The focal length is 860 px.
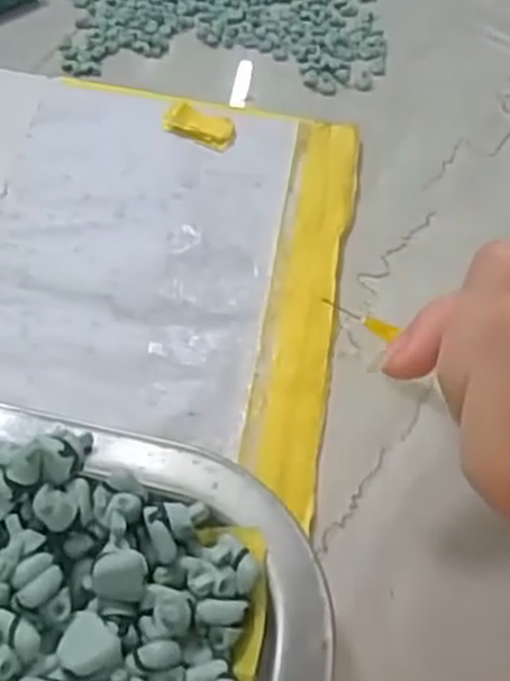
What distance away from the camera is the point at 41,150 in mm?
274

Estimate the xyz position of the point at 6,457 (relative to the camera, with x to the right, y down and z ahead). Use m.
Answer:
(-0.056, 0.026, 0.193)

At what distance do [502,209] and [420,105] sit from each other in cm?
5.1

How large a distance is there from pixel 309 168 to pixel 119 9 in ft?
0.350

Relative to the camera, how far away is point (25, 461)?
0.632 ft

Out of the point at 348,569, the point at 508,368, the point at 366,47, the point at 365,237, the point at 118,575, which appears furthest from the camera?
the point at 366,47

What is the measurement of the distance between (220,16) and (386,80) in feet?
0.228

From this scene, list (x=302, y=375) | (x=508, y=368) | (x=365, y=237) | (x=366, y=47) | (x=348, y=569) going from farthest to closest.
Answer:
1. (x=366, y=47)
2. (x=365, y=237)
3. (x=302, y=375)
4. (x=348, y=569)
5. (x=508, y=368)

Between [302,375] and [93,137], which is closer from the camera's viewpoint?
[302,375]

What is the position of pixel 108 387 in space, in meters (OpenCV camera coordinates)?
(-0.040, 0.012, 0.232)

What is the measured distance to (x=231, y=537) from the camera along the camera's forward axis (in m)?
0.200

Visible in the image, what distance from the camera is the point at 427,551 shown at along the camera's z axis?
0.745 feet

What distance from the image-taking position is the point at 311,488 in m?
0.229

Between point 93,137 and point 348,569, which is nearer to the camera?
point 348,569

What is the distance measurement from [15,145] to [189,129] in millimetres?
59

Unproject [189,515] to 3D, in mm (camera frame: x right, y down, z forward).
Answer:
(-15, 39, 201)

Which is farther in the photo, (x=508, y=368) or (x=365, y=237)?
(x=365, y=237)

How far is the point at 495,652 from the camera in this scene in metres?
0.215

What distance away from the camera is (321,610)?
0.196m

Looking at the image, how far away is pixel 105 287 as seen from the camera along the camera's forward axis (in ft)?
0.813

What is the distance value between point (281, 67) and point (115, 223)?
0.329ft

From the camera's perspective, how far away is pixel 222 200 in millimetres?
270
